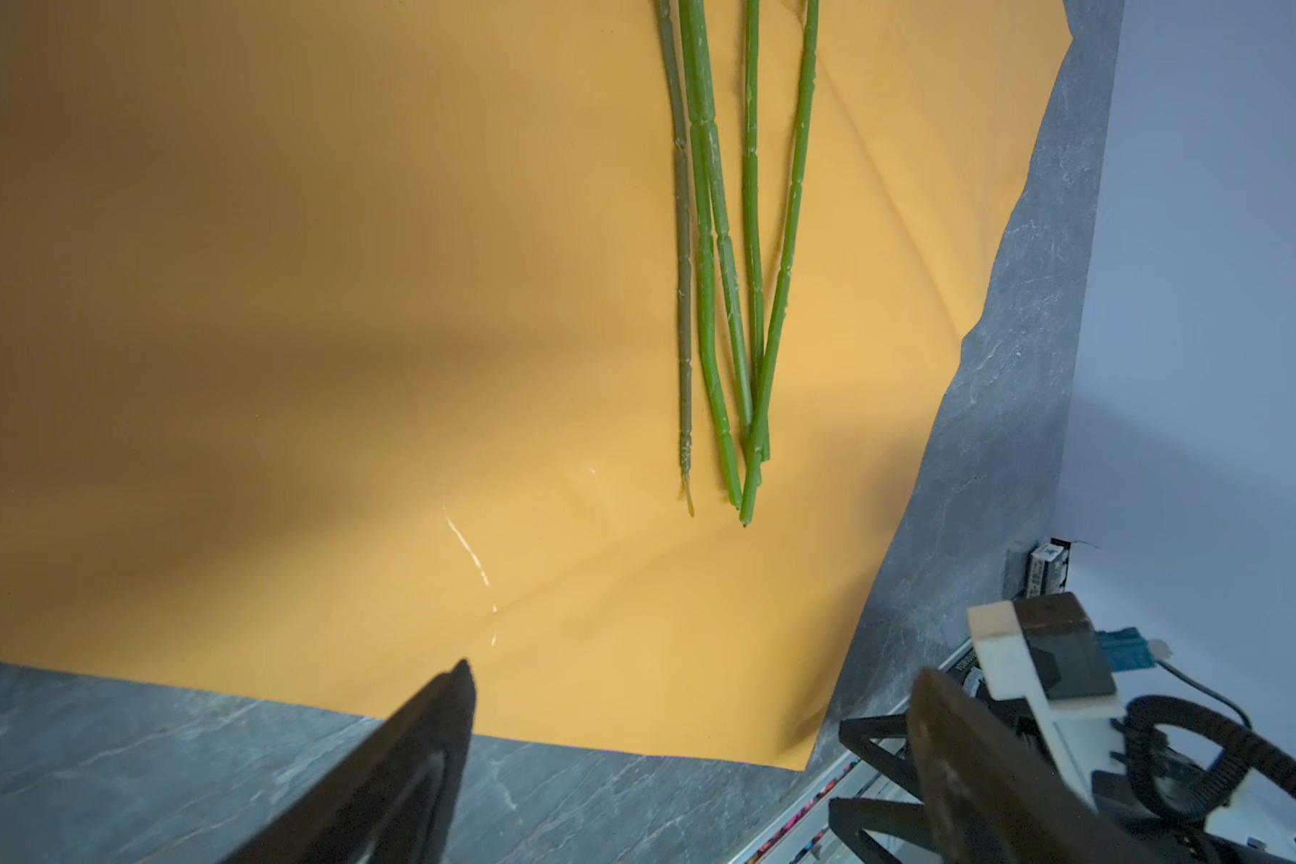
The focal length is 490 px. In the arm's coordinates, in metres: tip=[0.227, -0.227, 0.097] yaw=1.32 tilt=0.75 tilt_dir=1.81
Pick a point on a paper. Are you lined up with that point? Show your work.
Paper: pixel (327, 220)
Where the gripper would land, going straight down: (507, 563)
Error right in the image: about -0.040 m
Error up in the image: about 0.093 m
Image right, in the arm's axes = (cos(yaw), sin(yaw)) = (cos(1.32), sin(1.32)) = (0.248, 0.969)
Image up, in the arm's axes = (-sin(yaw), cos(yaw)) = (-0.969, 0.248)
Move = error right * image right + error up * image up = -0.040 * (0.248, 0.969) + 0.093 * (-0.969, 0.248) = (-0.100, -0.016) m
Target = tip + move = (0.227, -0.227) + (-0.100, -0.016) = (0.127, -0.243) m
Length of the move = sqrt((-0.100)^2 + (-0.016)^2) = 0.101 m
Lined up (within 0.02 m)? 0.101 >= 0.02, so no
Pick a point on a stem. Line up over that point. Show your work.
Stem: pixel (759, 445)
Where the gripper would land, going straight down: (507, 563)
Error right in the image: about 0.110 m
Error up in the image: about 0.025 m
Image right, in the arm's axes = (cos(yaw), sin(yaw)) = (cos(1.32), sin(1.32)) = (0.248, 0.969)
Image up, in the arm's axes = (-sin(yaw), cos(yaw)) = (-0.969, 0.248)
Move = error right * image right + error up * image up = 0.110 * (0.248, 0.969) + 0.025 * (-0.969, 0.248) = (0.003, 0.113) m
Target = tip + move = (0.227, -0.227) + (0.003, 0.113) = (0.230, -0.114) m
Length of the move = sqrt(0.003^2 + 0.113^2) = 0.113 m
Already lined up (within 0.02 m)? 0.113 >= 0.02, so no
